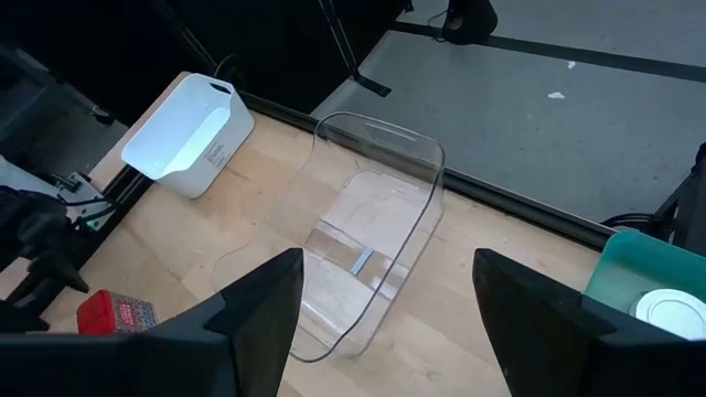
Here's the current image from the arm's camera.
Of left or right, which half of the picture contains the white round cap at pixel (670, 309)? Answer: right
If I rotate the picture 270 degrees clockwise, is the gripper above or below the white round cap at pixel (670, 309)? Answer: below
